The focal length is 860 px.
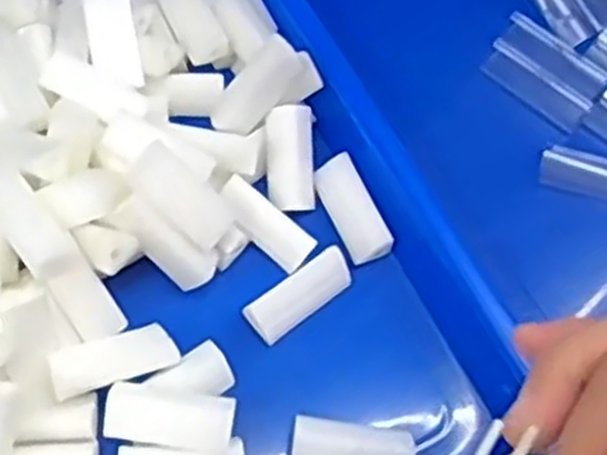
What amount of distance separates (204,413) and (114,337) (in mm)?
46

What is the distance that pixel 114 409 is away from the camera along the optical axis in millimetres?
315

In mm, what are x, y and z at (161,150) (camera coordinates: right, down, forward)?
(-55, -30, 330)

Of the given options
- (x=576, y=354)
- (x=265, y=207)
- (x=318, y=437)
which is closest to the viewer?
(x=576, y=354)

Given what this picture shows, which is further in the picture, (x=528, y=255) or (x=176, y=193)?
(x=528, y=255)

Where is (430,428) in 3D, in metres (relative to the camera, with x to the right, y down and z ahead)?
(0.050, 0.080, 0.348)

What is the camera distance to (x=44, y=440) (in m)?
0.32

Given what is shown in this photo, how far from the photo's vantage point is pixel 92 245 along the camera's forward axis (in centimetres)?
32.7

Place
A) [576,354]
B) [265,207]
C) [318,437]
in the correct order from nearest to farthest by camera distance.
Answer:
1. [576,354]
2. [318,437]
3. [265,207]

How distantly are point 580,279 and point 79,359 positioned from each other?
21.2 centimetres

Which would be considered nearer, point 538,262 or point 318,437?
point 318,437

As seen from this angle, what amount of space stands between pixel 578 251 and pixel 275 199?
0.14 meters

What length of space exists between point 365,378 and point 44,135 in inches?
6.38

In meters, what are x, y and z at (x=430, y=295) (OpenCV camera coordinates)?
(0.053, 0.028, 0.366)

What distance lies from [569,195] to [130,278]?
0.20 metres

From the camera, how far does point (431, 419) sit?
0.35 m

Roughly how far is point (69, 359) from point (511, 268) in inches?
7.36

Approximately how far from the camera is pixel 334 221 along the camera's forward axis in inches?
14.80

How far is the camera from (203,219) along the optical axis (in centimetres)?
34.3

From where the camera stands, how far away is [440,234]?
35.2cm

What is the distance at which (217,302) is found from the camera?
35.6cm

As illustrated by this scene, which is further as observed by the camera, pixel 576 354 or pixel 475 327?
pixel 475 327

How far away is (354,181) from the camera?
37.2cm
